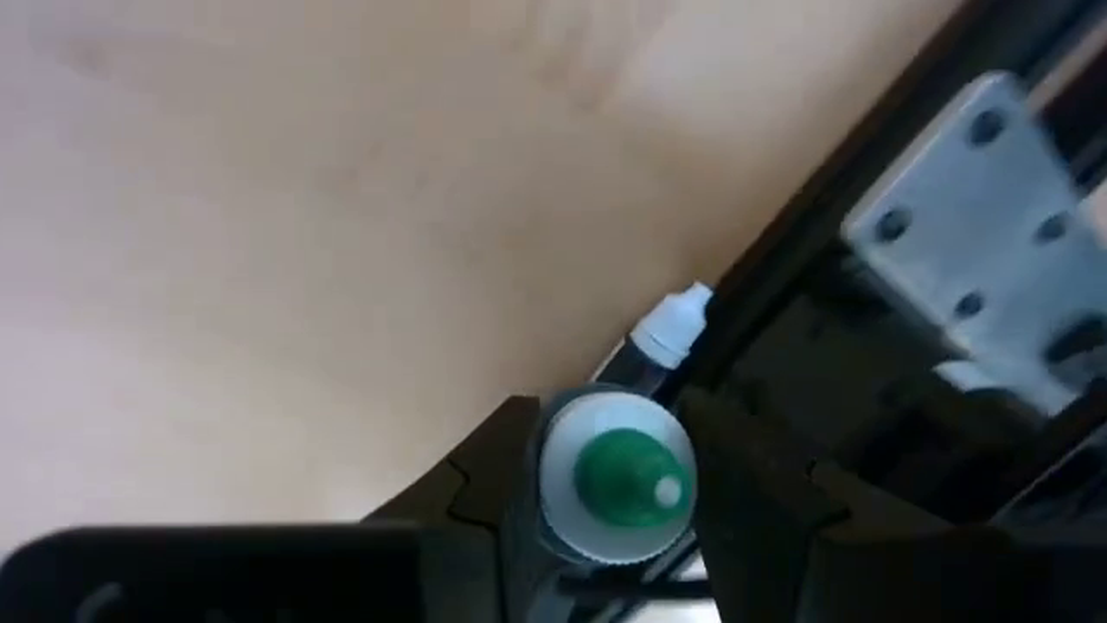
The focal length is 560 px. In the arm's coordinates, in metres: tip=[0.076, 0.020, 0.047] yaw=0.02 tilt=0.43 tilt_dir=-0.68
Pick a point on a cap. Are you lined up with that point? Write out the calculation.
Cap: at (563, 502)
Spot straight below the gripper: (530, 267)
Gap right in the picture ≈ -0.018 m, ignoring height (the point only appears right of the landing spot because of the viewpoint)
Gap up in the picture ≈ 0.008 m, ignoring height (the point only appears below the landing spot because of the viewpoint)
Picture right, in the arm's axes = (cos(yaw), sin(yaw)) = (cos(0.02), sin(0.02)) = (1.000, 0.020)
Picture up, in the arm's axes = (-sin(yaw), cos(yaw)) = (-0.020, 1.000)
Move = gap right × picture right + gap up × picture up = -0.018 × (1.000, 0.020) + 0.008 × (-0.020, 1.000) = (-0.018, 0.008) m
New position = tip + move = (0.076, 0.020) + (-0.018, 0.008) = (0.058, 0.028) m
Length of the move = √((-0.018)² + 0.008²) = 0.01970 m
Lined up (within 0.02 m)? 0.01970 < 0.02, so yes
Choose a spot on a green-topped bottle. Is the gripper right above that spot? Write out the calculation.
Green-topped bottle: at (616, 475)
Spot straight below the gripper: (530, 267)
Gap right in the picture ≈ -0.010 m, ignoring height (the point only appears right of the landing spot because of the viewpoint)
Gap up in the picture ≈ 0.012 m, ignoring height (the point only appears below the landing spot because of the viewpoint)
Picture right, in the arm's axes = (cos(yaw), sin(yaw)) = (cos(0.02), sin(0.02)) = (1.000, 0.020)
Picture up, in the arm's axes = (-sin(yaw), cos(yaw)) = (-0.020, 1.000)
Move = gap right × picture right + gap up × picture up = -0.010 × (1.000, 0.020) + 0.012 × (-0.020, 1.000) = (-0.010, 0.012) m
New position = tip + move = (0.076, 0.020) + (-0.010, 0.012) = (0.066, 0.032) m
Length of the move = √((-0.010)² + 0.012²) = 0.016 m
Lined up (within 0.02 m)? 0.016 < 0.02, so yes
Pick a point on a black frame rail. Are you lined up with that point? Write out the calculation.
Black frame rail: at (748, 291)
Spot straight below the gripper: (530, 267)
Gap right in the picture ≈ 0.064 m
Gap up in the picture ≈ -0.013 m
Picture right, in the arm's axes = (cos(yaw), sin(yaw)) = (cos(0.02), sin(0.02)) = (1.000, 0.020)
Picture up, in the arm's axes = (-sin(yaw), cos(yaw)) = (-0.020, 1.000)
Move = gap right × picture right + gap up × picture up = 0.064 × (1.000, 0.020) + (-0.013) × (-0.020, 1.000) = (0.064, -0.012) m
New position = tip + move = (0.076, 0.020) + (0.064, -0.012) = (0.140, 0.008) m
Length of the move = √(0.064² + (-0.012)²) = 0.065 m
Lined up (within 0.02 m)? 0.065 ≥ 0.02, so no
